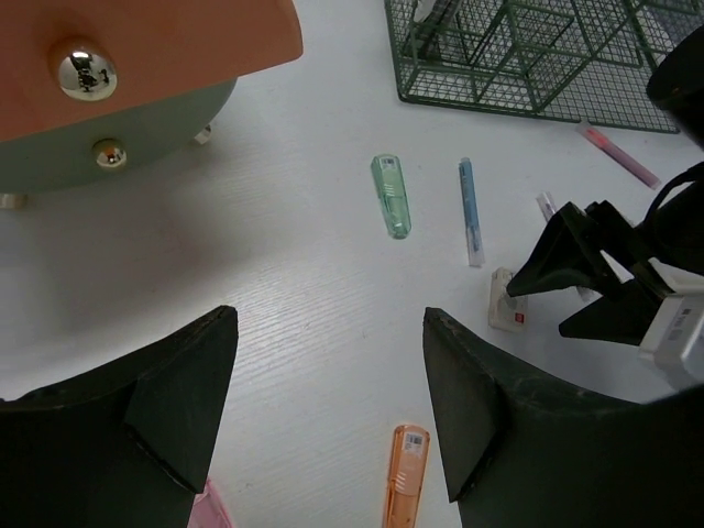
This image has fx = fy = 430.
Q: How much more must the gripper move forward for its fingers to be level with the orange marker at pixel x=411, y=439? Tell me briefly.
A: 1.0 inches.
Q: Find the left/right offset of the blue pen at pixel x=477, y=261 relative to the tips of the gripper. Tell me briefly.
A: Estimate: 5.2 inches to the right.
Q: sideways move needed to align with the orange marker at pixel x=411, y=439? Tell me briefly.
A: Just about 2.3 inches to the right.
